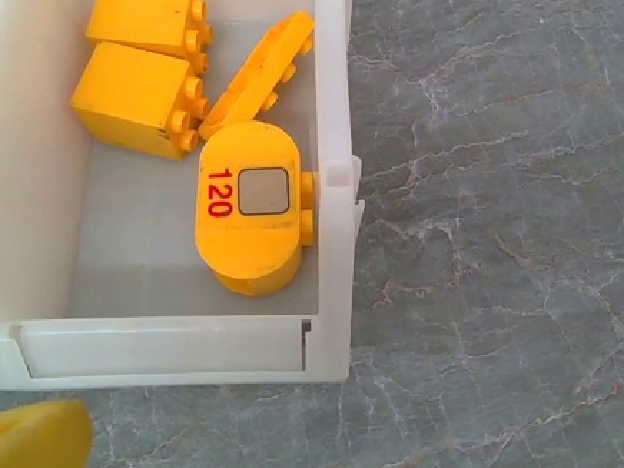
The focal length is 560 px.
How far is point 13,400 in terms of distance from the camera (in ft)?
0.750

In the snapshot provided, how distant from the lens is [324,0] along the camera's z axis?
0.187m

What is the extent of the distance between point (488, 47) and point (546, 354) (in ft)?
0.495

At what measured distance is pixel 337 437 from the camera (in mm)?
219

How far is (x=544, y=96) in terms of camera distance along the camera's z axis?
0.261 meters

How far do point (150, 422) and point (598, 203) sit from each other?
8.35 inches

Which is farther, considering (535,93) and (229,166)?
(535,93)

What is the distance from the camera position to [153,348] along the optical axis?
0.628 ft

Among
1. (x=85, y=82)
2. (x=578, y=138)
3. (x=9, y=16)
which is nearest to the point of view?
(x=9, y=16)

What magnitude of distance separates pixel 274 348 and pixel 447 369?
7.7 centimetres

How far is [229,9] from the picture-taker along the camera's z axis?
0.855 ft

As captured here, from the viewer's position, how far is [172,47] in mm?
236

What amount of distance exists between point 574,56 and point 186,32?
18.7 centimetres

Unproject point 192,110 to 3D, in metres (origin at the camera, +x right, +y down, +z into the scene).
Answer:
(-0.050, -0.053, 0.244)

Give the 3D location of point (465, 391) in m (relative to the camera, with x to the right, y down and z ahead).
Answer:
(0.062, 0.064, 0.222)

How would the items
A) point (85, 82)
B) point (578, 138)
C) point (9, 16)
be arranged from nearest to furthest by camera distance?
point (9, 16), point (85, 82), point (578, 138)

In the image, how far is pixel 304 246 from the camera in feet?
0.775

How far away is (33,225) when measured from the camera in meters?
0.206

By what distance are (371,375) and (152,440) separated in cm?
8.7

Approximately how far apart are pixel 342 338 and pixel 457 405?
68 millimetres

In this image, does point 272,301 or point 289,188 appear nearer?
point 289,188

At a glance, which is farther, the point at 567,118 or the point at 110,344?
the point at 567,118

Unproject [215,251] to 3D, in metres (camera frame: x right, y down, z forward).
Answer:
(-0.034, 0.006, 0.208)
